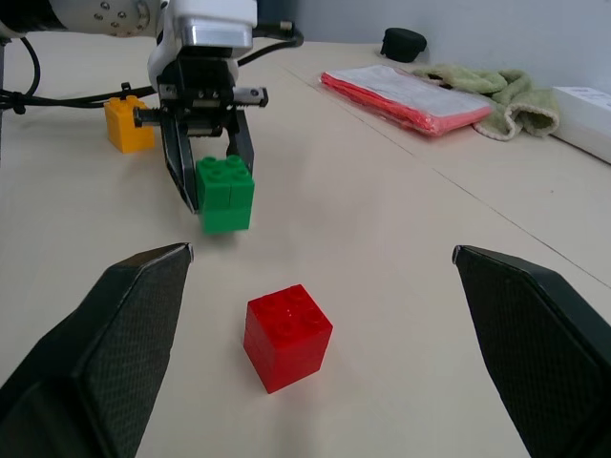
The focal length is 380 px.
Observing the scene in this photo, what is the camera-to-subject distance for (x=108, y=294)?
66mm

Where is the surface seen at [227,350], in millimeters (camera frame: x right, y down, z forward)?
(-38, 64, 196)

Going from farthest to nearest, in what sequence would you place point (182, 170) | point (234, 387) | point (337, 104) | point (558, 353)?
point (337, 104), point (182, 170), point (234, 387), point (558, 353)

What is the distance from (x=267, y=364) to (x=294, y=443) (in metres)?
0.035

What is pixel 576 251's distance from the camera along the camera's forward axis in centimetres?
32.2

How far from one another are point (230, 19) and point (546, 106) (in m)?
0.535

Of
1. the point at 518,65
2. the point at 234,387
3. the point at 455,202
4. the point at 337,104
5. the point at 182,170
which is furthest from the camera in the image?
the point at 518,65

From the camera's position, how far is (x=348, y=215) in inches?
12.27

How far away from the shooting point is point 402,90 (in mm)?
568

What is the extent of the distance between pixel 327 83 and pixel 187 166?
1.260 feet

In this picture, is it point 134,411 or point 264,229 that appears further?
point 264,229

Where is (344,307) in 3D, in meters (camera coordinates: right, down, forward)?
(0.026, 0.049, 0.230)

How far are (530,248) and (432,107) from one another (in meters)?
0.262

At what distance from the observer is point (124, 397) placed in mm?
63

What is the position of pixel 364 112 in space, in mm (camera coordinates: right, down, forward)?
(87, -159, 522)

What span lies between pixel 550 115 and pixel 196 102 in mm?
525

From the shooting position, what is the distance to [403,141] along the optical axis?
461mm

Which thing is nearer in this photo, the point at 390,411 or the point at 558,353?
the point at 558,353

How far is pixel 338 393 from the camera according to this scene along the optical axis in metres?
0.186

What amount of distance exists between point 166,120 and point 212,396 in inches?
7.08

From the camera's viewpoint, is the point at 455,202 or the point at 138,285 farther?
the point at 455,202

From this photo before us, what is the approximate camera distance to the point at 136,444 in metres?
0.067

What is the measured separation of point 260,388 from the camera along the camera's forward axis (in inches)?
7.17
